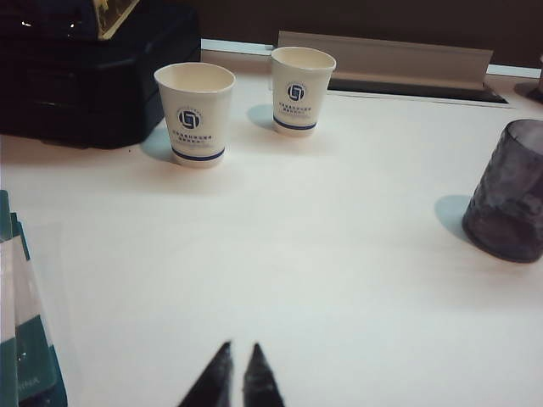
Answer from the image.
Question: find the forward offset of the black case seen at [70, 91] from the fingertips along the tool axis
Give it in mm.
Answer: 307 mm

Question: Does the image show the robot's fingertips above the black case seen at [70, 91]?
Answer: no

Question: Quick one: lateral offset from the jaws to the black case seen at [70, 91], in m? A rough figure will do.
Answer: 0.19 m left

